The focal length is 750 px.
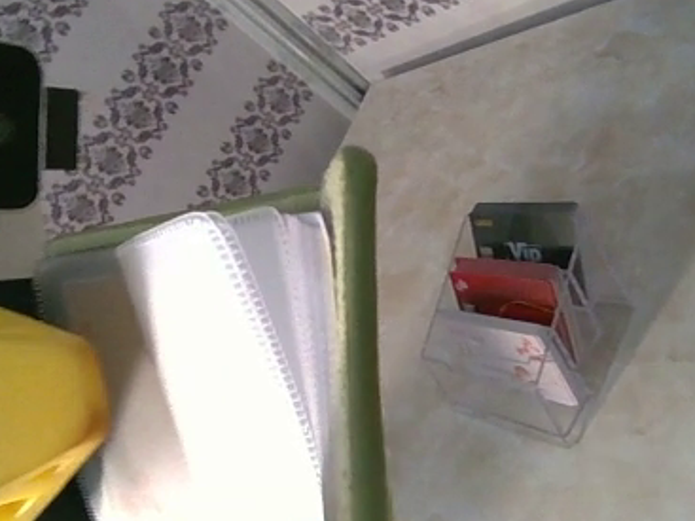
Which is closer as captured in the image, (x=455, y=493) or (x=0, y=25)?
(x=455, y=493)

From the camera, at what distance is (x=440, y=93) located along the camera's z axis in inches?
29.88

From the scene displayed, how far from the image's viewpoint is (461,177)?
649 mm

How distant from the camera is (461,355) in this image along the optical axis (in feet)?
1.537

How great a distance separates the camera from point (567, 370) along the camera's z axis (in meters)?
0.413

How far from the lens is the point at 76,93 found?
20.1cm

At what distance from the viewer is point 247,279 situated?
0.120m

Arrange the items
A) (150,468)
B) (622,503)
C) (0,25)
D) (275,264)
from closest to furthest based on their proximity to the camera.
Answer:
(275,264) → (150,468) → (622,503) → (0,25)

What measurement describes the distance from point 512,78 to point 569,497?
39.7 cm

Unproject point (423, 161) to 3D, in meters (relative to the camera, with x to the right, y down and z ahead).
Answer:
(0.072, -0.093, 0.714)

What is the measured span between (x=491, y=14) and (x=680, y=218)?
36.5 centimetres

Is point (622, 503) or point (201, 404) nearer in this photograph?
point (201, 404)

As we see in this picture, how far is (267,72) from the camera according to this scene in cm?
89.6

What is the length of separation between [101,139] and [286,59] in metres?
0.249

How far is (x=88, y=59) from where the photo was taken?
778 millimetres

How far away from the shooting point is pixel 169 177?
2.706ft

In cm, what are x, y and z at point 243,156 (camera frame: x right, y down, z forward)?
(-12.2, -12.1, 87.6)

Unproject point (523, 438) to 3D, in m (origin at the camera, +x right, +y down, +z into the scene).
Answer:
(0.107, 0.108, 0.448)

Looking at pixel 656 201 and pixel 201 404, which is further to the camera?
pixel 656 201

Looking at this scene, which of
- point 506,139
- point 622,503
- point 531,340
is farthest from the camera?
point 506,139

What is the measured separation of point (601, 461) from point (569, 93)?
31.3 cm

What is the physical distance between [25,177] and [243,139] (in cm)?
69.7

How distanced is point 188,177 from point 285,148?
0.131m
